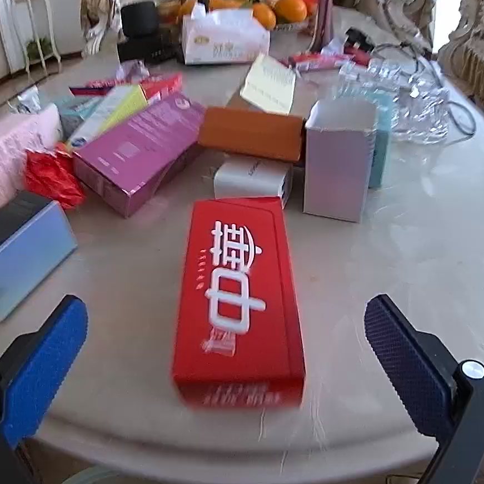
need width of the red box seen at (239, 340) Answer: 4.4cm
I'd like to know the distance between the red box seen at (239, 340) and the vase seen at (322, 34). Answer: 53.9cm
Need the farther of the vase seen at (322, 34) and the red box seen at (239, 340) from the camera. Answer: the vase
